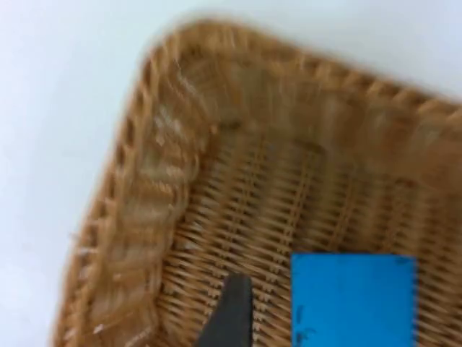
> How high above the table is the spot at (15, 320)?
Its height is 0.0 in.
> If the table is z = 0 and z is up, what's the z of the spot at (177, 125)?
Its height is 1.7 in.
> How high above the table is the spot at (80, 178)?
It's 0.0 in up.
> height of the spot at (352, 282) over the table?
It's 2.7 in up.
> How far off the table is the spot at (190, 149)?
It's 1.0 in up.
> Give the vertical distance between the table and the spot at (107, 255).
It's 2.2 in up.
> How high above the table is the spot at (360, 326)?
Its height is 2.7 in.
